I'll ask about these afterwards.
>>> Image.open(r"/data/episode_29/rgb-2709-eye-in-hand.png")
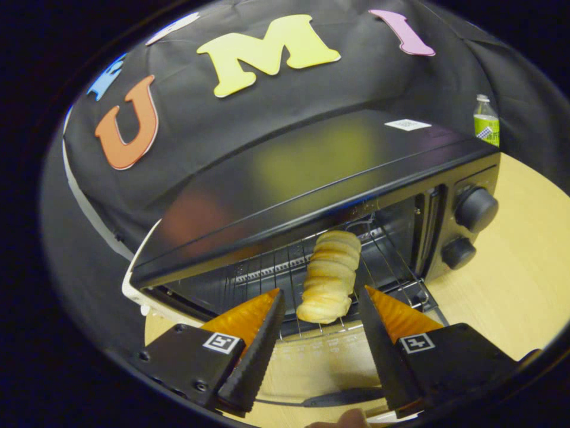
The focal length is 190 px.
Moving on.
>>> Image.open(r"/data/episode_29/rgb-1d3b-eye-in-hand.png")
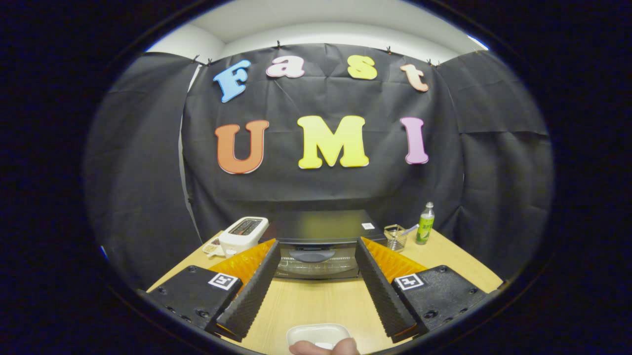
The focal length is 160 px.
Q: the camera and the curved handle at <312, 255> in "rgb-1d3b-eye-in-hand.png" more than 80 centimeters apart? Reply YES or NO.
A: NO
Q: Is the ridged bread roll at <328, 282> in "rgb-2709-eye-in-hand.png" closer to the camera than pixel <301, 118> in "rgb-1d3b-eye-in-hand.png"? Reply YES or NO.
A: YES
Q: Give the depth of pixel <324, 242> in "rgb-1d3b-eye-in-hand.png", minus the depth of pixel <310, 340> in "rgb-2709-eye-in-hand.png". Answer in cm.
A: 17.2
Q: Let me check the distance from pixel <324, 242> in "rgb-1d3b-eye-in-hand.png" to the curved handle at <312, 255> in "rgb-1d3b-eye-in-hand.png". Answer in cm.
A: 5.2
